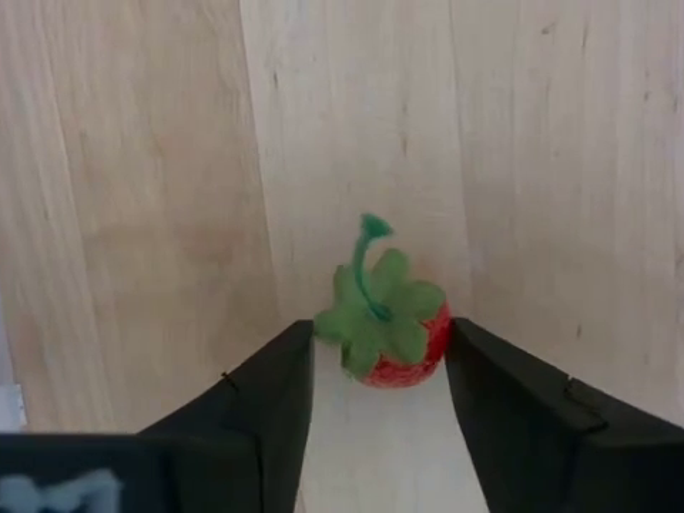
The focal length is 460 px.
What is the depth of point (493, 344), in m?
0.089
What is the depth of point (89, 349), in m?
0.119
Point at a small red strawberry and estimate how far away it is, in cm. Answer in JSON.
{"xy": [386, 321], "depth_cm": 10.5}
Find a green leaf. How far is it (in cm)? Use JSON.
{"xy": [415, 299], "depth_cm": 10.5}
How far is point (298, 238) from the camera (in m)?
0.113
